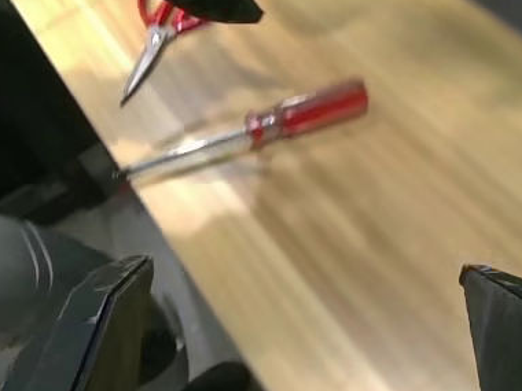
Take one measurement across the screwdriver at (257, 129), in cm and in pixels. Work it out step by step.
Physical size ≈ 17.9 cm
Edges: (120, 176), (366, 93)
Size in the image = √((366 − 120)² + (176 − 93)²) = 260 px
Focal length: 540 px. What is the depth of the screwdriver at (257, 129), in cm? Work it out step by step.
Depth = focal length × physical size ÷ size in the image = 540 × 17.9 ÷ 260 = 37.2 cm
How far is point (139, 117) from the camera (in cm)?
40.2
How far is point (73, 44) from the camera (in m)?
0.451
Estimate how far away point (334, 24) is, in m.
0.420
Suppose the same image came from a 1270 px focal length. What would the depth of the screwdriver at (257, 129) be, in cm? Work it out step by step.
Depth = focal length × physical size ÷ size in the image = 1270 × 17.9 ÷ 260 = 87.4 cm
